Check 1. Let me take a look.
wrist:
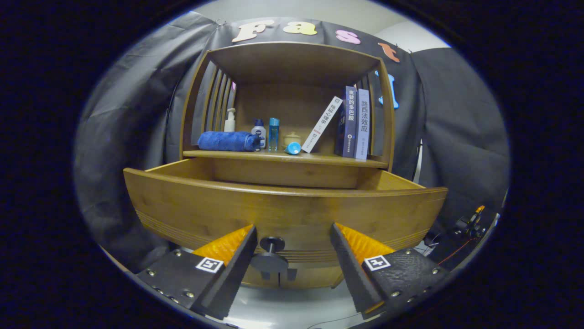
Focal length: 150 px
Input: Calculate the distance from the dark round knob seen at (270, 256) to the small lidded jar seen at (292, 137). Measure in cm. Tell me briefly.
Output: Close to 49.2 cm.
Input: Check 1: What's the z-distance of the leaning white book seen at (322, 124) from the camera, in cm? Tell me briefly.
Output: 46.7 cm or so.
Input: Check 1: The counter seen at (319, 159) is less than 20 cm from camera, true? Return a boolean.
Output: False
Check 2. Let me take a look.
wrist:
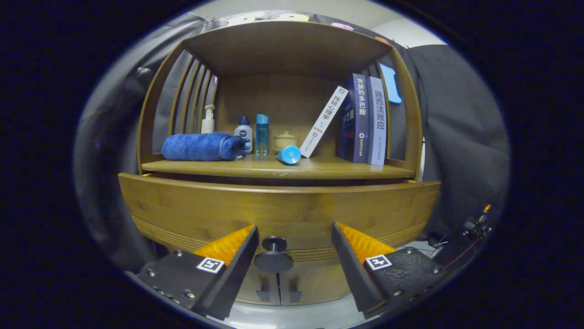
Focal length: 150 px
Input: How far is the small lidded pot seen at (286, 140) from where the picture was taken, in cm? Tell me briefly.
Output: The camera is 43.0 cm from the small lidded pot seen at (286, 140).
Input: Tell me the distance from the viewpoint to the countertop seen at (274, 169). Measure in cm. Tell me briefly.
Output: Close to 19.9 cm.
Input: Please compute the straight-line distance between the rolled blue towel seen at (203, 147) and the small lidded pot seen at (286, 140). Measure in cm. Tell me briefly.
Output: My estimate is 24.6 cm.
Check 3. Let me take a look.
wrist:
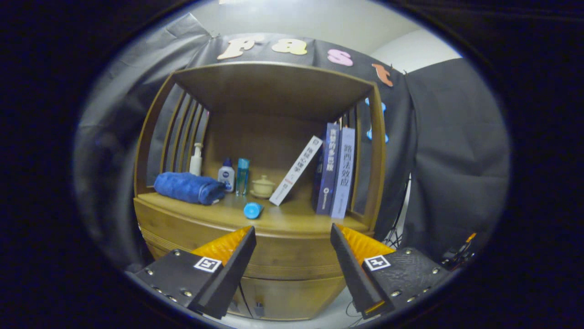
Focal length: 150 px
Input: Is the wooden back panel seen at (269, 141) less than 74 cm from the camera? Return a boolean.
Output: True
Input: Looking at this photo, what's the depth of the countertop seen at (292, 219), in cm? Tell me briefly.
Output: About 29.8 cm.
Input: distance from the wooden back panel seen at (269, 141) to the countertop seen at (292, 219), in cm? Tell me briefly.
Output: That's roughly 39.6 cm.
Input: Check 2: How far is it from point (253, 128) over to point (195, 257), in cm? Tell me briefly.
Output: Around 51.5 cm, point to point.
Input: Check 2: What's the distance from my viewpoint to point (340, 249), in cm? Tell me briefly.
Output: Maybe 11.1 cm.
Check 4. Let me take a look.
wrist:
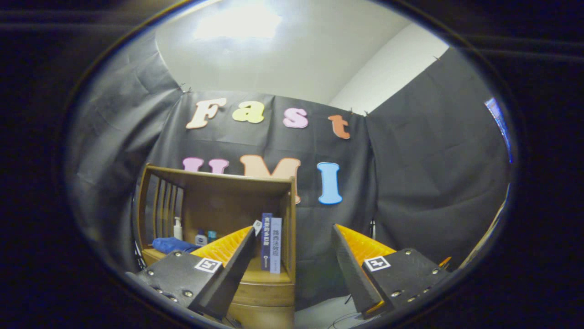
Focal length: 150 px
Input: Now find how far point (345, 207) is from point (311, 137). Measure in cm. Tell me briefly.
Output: Straight line: 59.8 cm.
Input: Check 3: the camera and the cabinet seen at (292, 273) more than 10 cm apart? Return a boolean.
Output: True
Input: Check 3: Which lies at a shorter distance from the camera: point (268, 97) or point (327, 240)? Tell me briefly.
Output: Closer: point (327, 240)
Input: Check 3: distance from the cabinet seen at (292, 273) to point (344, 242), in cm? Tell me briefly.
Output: Best guess: 19.6 cm.
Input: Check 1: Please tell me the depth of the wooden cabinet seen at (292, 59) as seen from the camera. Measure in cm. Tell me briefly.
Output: Close to 36.8 cm.
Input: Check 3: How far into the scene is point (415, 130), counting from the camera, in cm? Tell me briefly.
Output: Estimated at 77.0 cm.
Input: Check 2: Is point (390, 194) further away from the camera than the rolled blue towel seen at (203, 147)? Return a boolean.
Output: False
